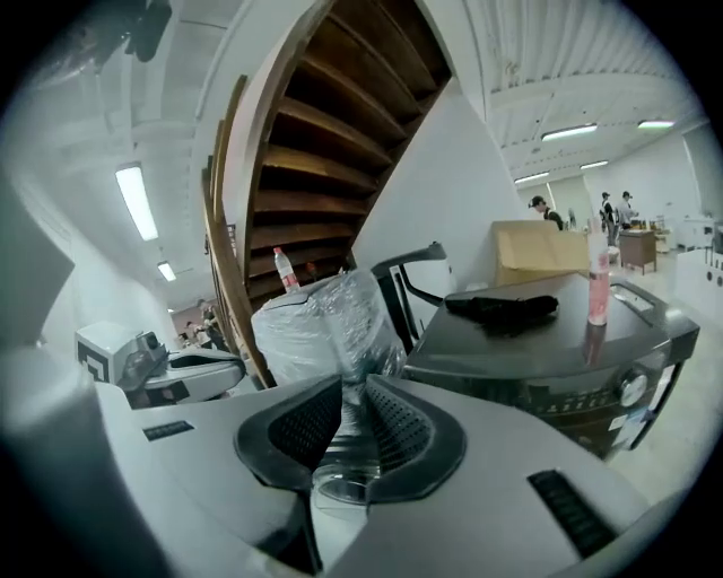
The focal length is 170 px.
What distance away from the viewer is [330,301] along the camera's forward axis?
63.0cm

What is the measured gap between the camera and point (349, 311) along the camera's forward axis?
66.9 cm

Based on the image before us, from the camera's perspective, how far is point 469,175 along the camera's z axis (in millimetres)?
1144

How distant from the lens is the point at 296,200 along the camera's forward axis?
1087 millimetres

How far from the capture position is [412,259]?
1162 mm

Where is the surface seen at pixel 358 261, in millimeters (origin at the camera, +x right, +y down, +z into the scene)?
(7, -349, 2051)

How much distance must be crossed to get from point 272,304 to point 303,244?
95.5 cm

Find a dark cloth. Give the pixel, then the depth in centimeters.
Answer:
(501, 309), 36.9 centimeters

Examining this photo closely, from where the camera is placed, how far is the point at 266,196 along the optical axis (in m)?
0.921

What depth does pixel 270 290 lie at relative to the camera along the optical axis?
1.488 m

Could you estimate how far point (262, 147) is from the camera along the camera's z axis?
61.6 centimetres

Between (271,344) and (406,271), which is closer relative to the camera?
(271,344)

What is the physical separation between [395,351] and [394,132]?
1651 mm

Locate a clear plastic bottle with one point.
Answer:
[342, 462]

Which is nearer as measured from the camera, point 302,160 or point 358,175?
point 302,160

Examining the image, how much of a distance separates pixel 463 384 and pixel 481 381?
0.124ft

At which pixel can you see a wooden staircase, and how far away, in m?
(328,147), 0.934 m

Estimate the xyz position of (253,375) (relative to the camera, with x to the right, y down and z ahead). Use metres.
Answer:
(-1.038, 0.850, 1.443)

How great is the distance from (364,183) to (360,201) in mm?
287

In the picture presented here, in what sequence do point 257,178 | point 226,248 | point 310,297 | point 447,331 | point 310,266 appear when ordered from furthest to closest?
1. point 310,266
2. point 226,248
3. point 257,178
4. point 310,297
5. point 447,331
